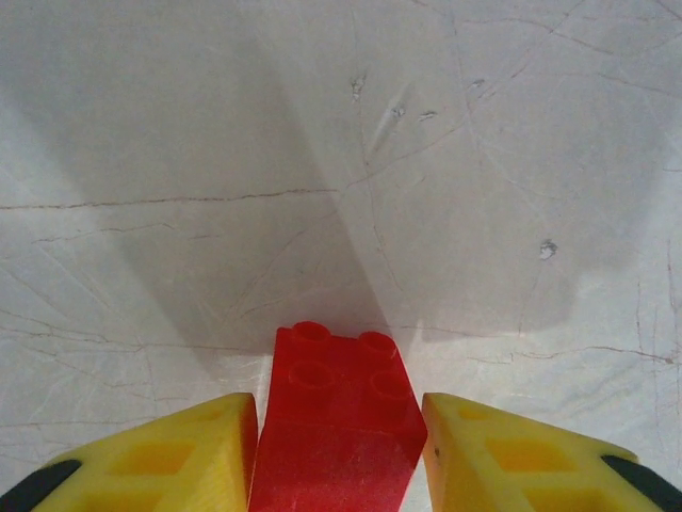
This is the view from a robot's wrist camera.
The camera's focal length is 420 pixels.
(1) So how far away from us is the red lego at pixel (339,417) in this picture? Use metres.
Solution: 0.079 metres from the camera.
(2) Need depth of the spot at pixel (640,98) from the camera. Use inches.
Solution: It's roughly 3.6 inches from the lens.
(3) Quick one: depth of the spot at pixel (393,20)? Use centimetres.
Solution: Roughly 8.3 centimetres.
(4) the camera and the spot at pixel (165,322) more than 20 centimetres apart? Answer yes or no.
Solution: no
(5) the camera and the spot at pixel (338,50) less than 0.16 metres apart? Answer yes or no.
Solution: yes
